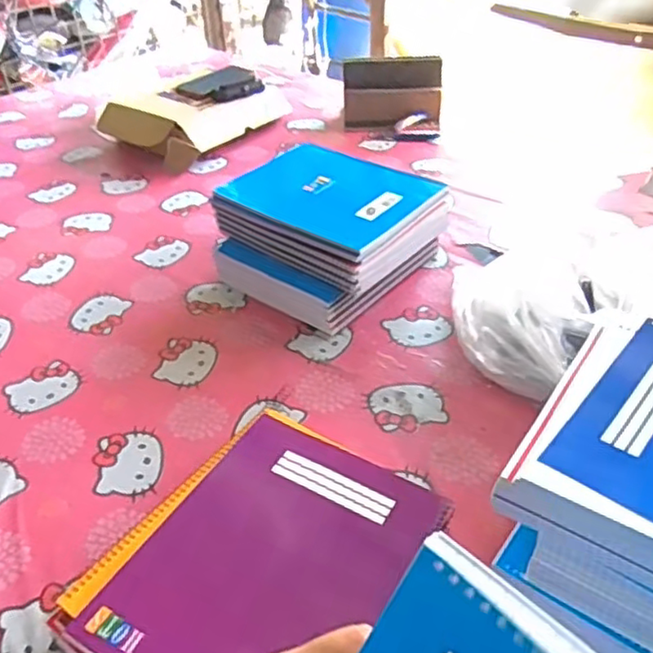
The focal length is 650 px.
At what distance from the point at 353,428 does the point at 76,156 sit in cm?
90.3

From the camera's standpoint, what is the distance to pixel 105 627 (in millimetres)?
477

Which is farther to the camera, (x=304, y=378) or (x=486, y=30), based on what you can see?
(x=486, y=30)

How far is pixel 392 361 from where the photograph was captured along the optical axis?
78.5 cm

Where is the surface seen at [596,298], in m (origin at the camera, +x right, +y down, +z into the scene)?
(0.284, -0.030, 0.688)

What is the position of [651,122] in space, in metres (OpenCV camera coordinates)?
(0.853, -0.534, 1.714)

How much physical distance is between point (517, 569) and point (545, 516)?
7.4cm

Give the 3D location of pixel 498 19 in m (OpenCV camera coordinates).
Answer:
(0.487, -0.872, 1.854)

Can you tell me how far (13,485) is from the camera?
0.661 metres

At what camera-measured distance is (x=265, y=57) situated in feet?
7.119

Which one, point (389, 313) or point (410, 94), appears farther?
point (410, 94)

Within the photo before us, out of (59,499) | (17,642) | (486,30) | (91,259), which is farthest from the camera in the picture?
(486,30)

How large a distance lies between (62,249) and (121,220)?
0.112 m

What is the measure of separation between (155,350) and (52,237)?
1.203ft

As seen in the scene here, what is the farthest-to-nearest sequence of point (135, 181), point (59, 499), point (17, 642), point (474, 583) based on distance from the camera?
point (135, 181)
point (59, 499)
point (17, 642)
point (474, 583)

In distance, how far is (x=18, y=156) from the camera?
1.296m

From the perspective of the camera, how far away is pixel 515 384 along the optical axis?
2.300 ft

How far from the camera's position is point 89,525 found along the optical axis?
2.016 feet

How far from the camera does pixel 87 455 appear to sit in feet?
2.260

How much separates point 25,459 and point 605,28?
5.660ft

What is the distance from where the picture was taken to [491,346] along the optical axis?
72.5 cm

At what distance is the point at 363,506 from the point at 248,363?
285 mm

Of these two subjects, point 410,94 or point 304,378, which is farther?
point 410,94
